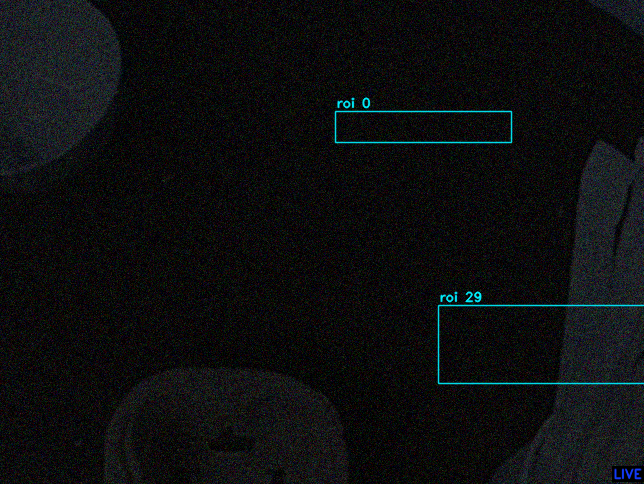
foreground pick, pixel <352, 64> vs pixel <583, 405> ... Pixel <583, 405>
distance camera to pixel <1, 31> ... 39 centimetres
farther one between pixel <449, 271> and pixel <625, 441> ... Pixel <449, 271>
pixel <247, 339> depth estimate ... 38 centimetres
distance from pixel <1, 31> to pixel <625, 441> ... 37 centimetres
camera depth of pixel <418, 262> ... 40 centimetres
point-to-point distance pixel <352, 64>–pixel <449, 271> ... 14 centimetres
